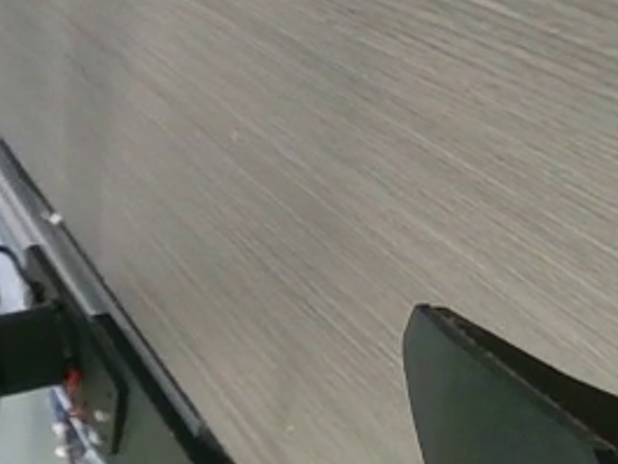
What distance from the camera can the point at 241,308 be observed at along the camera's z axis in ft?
1.536

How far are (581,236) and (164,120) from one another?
0.282 metres

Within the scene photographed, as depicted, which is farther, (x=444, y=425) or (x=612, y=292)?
(x=612, y=292)

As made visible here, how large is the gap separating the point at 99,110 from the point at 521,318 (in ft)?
1.183

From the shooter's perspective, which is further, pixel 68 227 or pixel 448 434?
pixel 68 227

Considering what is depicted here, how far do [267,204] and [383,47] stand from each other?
0.366ft

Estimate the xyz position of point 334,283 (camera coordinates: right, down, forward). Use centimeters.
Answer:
(1.0, 2.2, 39.6)

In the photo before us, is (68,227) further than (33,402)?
No

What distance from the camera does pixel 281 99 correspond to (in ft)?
1.339

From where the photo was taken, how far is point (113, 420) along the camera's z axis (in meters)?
0.624

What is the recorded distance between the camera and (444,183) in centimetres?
33.1

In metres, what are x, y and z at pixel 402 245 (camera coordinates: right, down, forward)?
(0.034, 0.005, 0.355)

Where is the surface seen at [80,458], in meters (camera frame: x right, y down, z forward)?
(-0.184, 0.183, 0.722)

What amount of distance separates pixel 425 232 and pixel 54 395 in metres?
0.505

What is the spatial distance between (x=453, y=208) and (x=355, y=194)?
0.054 meters

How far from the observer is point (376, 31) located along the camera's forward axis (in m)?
0.348

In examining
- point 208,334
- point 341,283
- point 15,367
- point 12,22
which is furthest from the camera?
point 12,22

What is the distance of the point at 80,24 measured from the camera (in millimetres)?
594

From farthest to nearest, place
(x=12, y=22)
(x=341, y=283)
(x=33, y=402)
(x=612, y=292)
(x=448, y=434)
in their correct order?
(x=33, y=402)
(x=12, y=22)
(x=341, y=283)
(x=612, y=292)
(x=448, y=434)

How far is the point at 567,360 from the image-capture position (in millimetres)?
299

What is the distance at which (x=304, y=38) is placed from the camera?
0.386m

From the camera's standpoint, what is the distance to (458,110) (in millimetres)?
320
